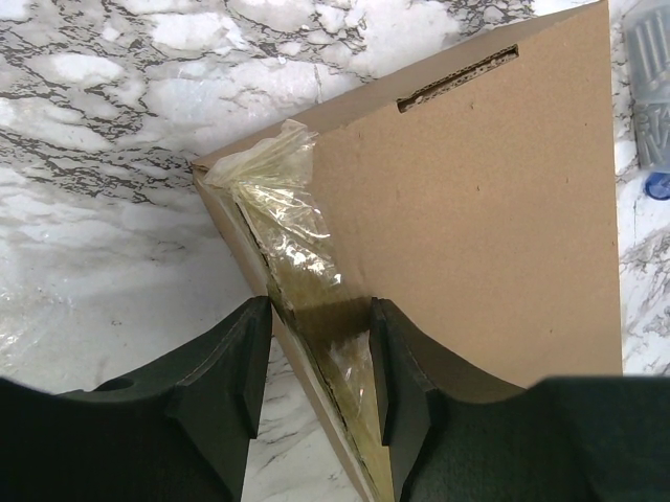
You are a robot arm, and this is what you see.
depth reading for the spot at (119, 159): 0.151 m
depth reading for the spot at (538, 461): 0.038 m
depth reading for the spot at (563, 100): 0.173 m
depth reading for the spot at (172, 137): 0.158 m
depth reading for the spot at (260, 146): 0.117 m
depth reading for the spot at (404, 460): 0.089 m
